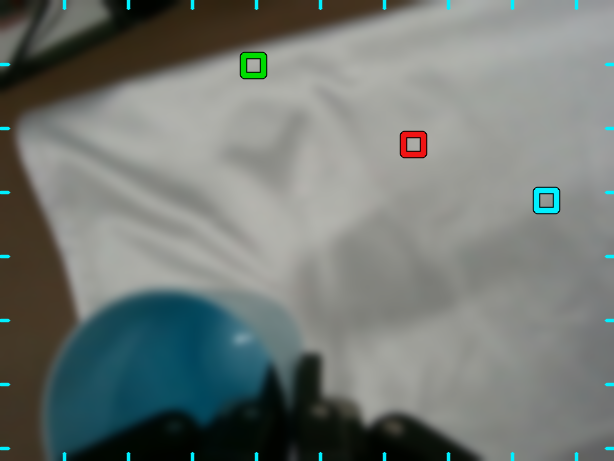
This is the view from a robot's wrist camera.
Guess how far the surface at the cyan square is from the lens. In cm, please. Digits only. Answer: 28.5
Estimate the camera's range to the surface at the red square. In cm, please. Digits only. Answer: 29.3
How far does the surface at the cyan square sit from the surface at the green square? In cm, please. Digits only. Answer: 21.8
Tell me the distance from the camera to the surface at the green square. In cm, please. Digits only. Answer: 30.2
